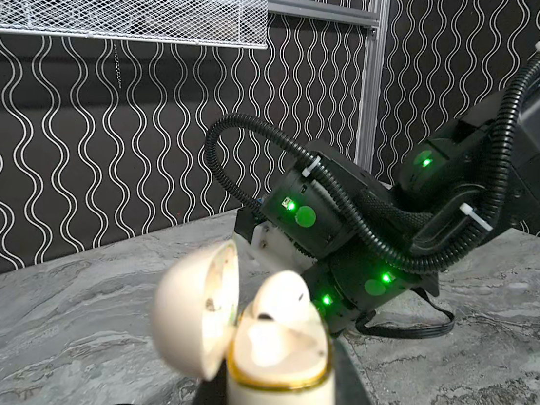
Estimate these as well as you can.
How far does point (39, 294) lie from the point of view of this shot, in cm? It's roughly 46.1 centimetres from the lens.
Need the closer of point (309, 62) and point (477, 125) to the camera. It looks like point (477, 125) is nearer.
Report the depth value at point (98, 153). Measure in cm. That's 56.6 centimetres.
Tell me the distance between the camera and point (281, 223). Measure in cm. Around 23.0 centimetres.
